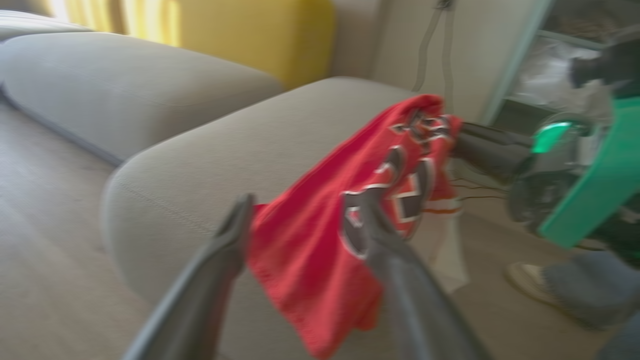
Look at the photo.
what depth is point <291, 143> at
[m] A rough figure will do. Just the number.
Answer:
0.49
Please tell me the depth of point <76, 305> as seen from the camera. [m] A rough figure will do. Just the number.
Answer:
0.52
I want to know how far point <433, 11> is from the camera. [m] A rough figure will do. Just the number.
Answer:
1.17
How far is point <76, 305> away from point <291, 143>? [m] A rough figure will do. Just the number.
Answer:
0.58
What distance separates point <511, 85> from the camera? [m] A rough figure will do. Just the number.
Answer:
1.08
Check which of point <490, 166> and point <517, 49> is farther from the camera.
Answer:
point <517, 49>
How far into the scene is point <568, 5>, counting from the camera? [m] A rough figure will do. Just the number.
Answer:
0.96
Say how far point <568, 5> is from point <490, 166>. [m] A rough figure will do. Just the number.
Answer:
1.35
